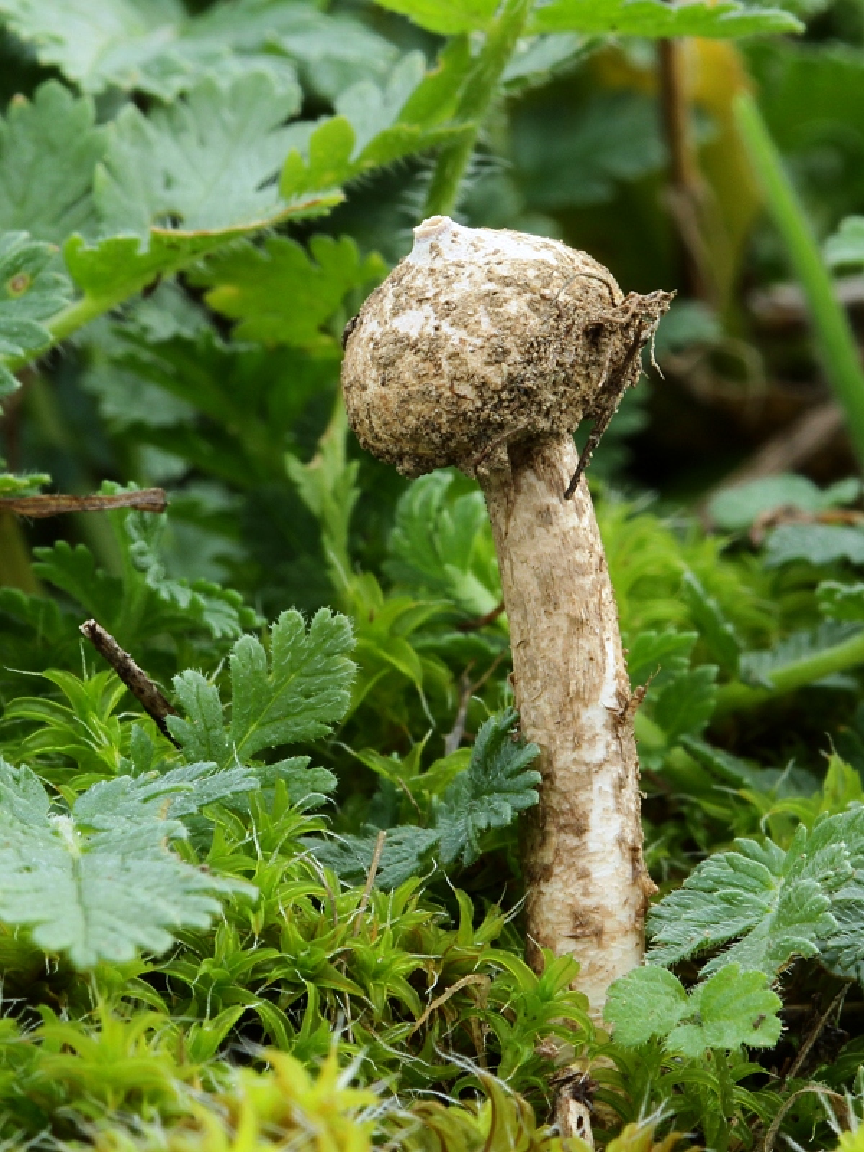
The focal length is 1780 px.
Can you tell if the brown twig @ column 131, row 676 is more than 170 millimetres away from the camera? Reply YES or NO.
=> NO
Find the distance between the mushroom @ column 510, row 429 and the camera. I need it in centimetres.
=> Roughly 7.9 centimetres from the viewpoint.
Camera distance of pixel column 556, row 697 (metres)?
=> It's 0.082 metres away.
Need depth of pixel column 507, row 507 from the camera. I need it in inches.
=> I'd say 3.2 inches.
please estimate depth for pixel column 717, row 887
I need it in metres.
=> Roughly 0.081 metres from the viewpoint.
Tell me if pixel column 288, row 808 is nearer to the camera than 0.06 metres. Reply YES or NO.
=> NO
